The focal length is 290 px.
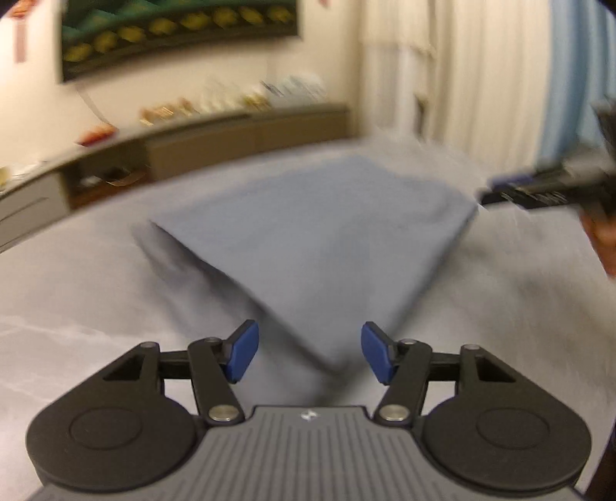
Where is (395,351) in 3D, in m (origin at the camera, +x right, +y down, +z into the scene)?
(0.031, 0.033, 0.096)

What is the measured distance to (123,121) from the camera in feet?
4.153

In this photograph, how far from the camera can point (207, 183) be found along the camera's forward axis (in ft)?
1.548

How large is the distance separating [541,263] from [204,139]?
1438 mm

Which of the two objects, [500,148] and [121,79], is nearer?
[121,79]

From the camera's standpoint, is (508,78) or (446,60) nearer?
(508,78)

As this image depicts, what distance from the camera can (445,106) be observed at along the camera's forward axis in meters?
1.597

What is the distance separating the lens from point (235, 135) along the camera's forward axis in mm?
1352

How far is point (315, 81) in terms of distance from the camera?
1674 mm

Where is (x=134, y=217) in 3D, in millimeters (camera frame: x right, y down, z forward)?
(-270, -66, 375)

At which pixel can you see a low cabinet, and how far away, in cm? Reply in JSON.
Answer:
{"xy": [246, 139], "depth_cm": 139.4}

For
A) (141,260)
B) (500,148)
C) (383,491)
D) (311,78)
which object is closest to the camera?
(383,491)

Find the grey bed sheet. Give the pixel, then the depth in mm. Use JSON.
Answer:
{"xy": [77, 301], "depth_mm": 228}

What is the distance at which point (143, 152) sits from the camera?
1.370 metres

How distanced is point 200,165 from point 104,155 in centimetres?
62.5

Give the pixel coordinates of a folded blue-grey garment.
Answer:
(323,246)

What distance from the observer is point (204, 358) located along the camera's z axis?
3.27 inches

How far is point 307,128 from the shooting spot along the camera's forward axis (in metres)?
1.530

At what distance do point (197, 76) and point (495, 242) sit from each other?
1.742 m

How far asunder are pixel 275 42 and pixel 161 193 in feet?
5.253
